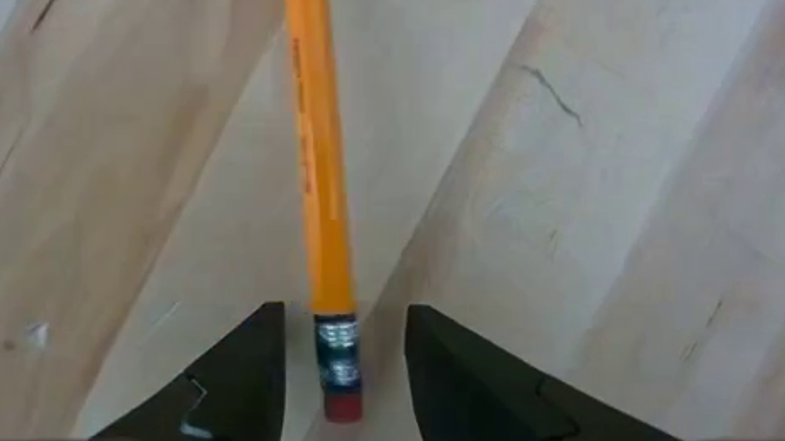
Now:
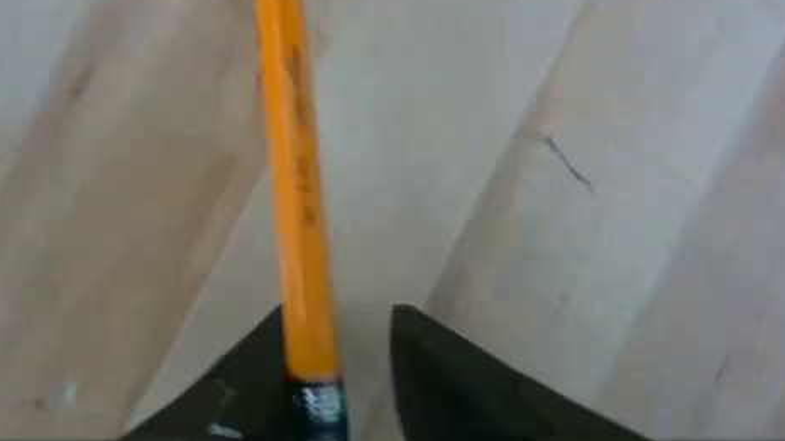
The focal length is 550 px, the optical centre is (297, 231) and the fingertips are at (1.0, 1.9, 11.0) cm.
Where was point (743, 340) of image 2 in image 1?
[737, 282]
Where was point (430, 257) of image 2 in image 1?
[414, 194]
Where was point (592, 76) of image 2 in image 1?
[583, 5]
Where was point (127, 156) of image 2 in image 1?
[96, 86]
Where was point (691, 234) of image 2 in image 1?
[683, 172]
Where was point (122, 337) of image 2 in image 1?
[93, 276]
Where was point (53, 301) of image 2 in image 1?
[21, 238]
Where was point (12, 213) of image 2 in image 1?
out of view
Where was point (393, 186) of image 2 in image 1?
[376, 119]
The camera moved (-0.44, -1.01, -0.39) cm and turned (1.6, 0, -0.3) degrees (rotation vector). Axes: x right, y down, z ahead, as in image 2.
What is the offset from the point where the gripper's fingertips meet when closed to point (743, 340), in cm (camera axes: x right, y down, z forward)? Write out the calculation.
Same point in image 1: (737, 282)
Lens distortion: small
Without the rotation = (737, 282) rotated by (-1.6, 0, 0.3) degrees = (738, 300)
Disparity in y = 300 - 340 = -40 px
Pixels from centre = 300 - 231 = 69 px
Depth = (focal length * move down - pixels from centre * move ahead) / disparity = (550 * (-1.01) - 69 * (-0.39)) / (-40) = (-555.5 - (-26.91)) / (-40) = -528.59 / (-40) = 13.2 cm
Right of the camera ~ 10.9 cm
Down from the camera ~ 2.7 cm
From the fingertips = (right, down, depth) - fingertips = (10.9, 2.7, 13.2) - (1.0, 1.9, 11.0) = (9.9, 0.8, 2.2) cm
Would closing now pinch that exact spot? no
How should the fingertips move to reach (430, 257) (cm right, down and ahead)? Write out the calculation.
Same point in image 1: (414, 194)
Lens distortion: small
Without the rotation = (414, 194) rotated by (-1.6, 0, 0.3) degrees = (414, 210)
Disparity in y = 210 - 257 = -47 px
Pixels from centre = 210 - 231 = -21 px
Depth = (focal length * move down - pixels from centre * move ahead) / disparity = (550 * (-1.01) - (-21) * (-0.39)) / (-47) = (-555.5 - 8.19) / (-47) = -563.69 / (-47) = 12.0 cm
Right of the camera = (x - centre x) * depth / focal length = (430 - 297) * 12.0 / 550 = 2.9 cm
Down from the camera = (y - centre y) * depth / focal length = (257 - 231) * 12.0 / 550 = 0.6 cm
From the fingertips = (right, down, depth) - fingertips = (2.9, 0.6, 12.0) - (1.0, 1.9, 11.0) = (1.9, -1.3, 1.0) cm
Would closing now pinch that exact spot? maybe
